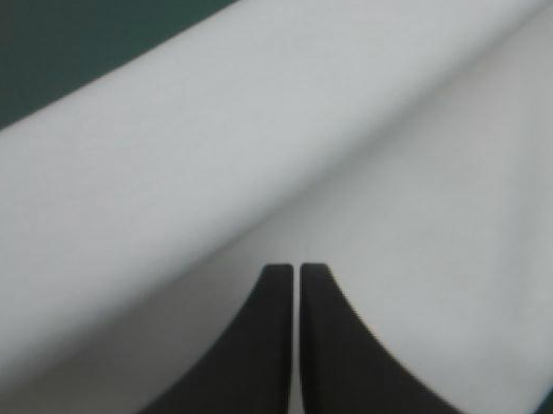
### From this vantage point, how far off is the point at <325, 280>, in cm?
Depth: 10.7 cm.

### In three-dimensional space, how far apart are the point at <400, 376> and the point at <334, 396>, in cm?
Roughly 1.1 cm in a straight line.

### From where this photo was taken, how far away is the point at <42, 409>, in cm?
14.6 cm.

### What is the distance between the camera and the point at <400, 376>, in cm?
About 7.5 cm.

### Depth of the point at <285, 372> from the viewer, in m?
I'd say 0.094 m.

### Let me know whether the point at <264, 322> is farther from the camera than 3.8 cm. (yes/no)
yes

